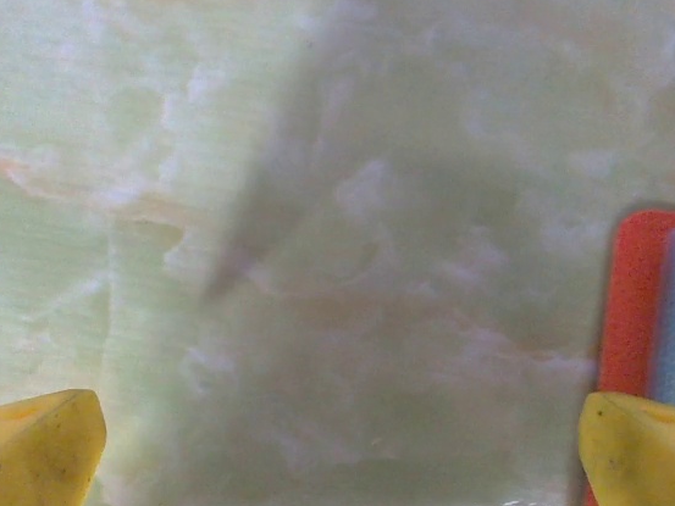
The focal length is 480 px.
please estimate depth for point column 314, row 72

about 10.9 centimetres

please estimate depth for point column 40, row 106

about 10.5 centimetres

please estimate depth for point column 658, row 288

about 11.4 centimetres

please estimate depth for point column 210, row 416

about 10.7 centimetres

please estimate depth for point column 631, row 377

about 11.3 centimetres

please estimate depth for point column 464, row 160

about 11.1 centimetres

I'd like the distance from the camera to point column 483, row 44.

about 11.2 centimetres

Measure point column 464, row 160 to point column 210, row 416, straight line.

about 8.2 centimetres

